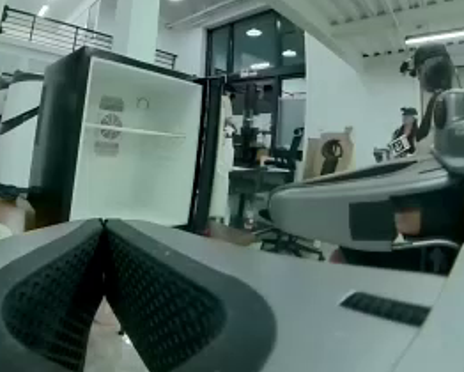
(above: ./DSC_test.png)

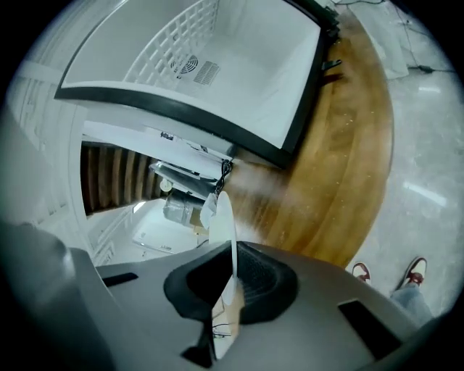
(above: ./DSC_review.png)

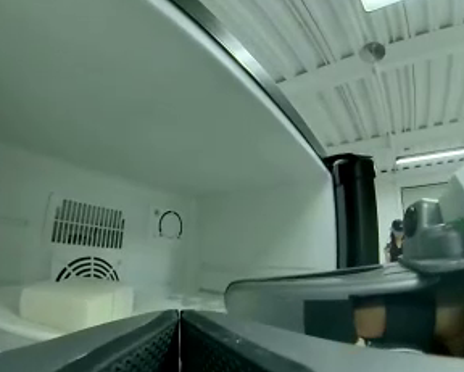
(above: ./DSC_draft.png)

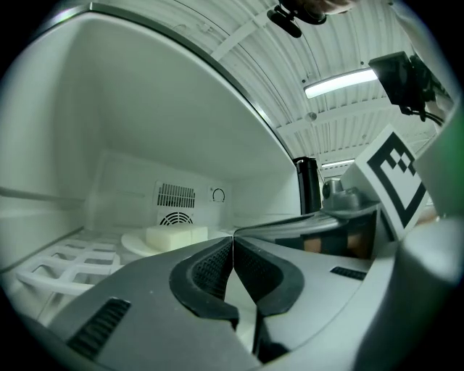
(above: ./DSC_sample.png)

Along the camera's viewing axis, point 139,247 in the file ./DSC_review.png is 3.017m out.
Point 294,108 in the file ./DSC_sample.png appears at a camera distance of 2.324m.
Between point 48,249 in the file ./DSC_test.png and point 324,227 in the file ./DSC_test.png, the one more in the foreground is point 48,249 in the file ./DSC_test.png.
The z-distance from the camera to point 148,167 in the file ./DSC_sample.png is 0.191m.
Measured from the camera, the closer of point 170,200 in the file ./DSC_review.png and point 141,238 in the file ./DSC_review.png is point 170,200 in the file ./DSC_review.png.
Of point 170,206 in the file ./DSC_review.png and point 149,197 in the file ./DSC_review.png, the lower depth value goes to point 170,206 in the file ./DSC_review.png.
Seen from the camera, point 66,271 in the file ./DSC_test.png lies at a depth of 0.083m.
